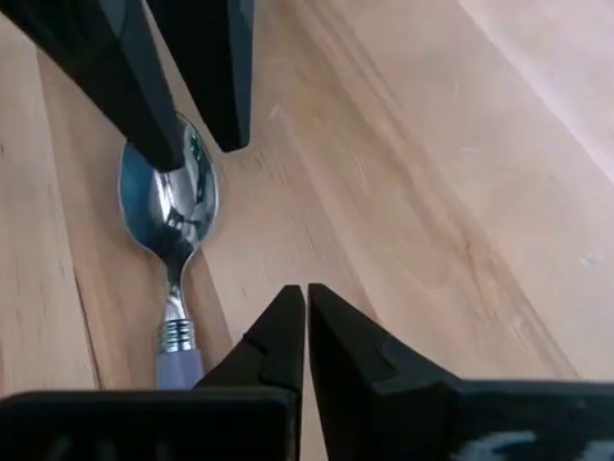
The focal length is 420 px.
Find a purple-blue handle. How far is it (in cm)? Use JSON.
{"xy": [178, 364], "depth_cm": 12.0}
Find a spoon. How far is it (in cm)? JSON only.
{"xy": [175, 197], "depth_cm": 13.5}
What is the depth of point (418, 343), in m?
0.123
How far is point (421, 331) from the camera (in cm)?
12.4
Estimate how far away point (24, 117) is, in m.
0.172
